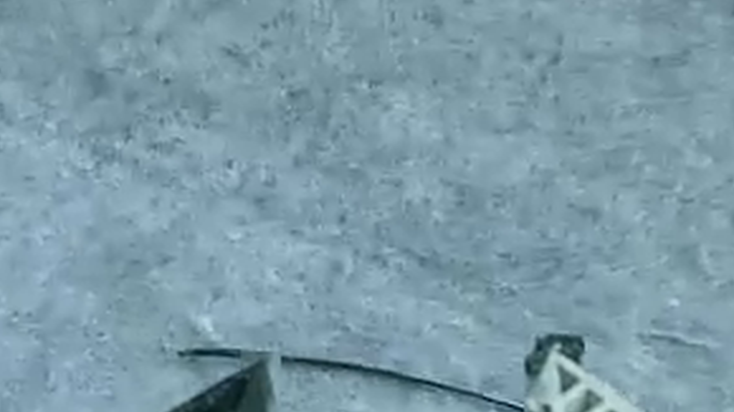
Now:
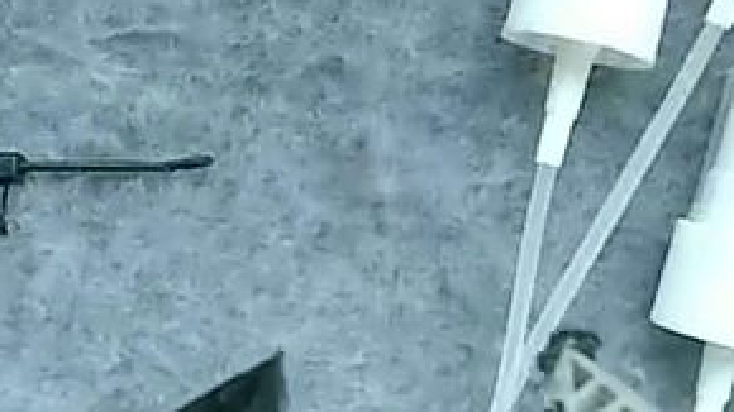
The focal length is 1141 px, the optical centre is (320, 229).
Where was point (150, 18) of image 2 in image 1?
[690, 330]
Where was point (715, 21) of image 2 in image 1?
out of view
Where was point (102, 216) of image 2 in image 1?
out of view
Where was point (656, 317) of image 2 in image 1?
out of view
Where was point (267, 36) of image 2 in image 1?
out of view
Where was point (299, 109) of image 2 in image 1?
out of view
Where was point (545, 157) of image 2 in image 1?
out of view
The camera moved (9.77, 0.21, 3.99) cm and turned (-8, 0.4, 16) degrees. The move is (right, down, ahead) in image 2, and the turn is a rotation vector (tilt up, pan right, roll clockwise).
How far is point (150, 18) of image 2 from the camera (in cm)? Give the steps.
Match in image 1: (690, 330)
Lens distortion: small
Without the rotation = (690, 330) rotated by (8, -0.4, -16) degrees = (674, 67)
Shift in x = 674 - 150 = 524 px
Pixels from centre = 674 - 320 = 354 px
Depth = (focal length * move right - pixels from centre * move ahead) / shift = (1141 * 9.77 - 354 * 3.99) / 524 = (11147.57 - 1412.46) / 524 = 9735.11 / 524 = 18.6 cm
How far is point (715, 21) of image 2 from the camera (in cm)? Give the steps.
Match in image 1: out of view, so can't triangulate
Depth: about 16.7 cm
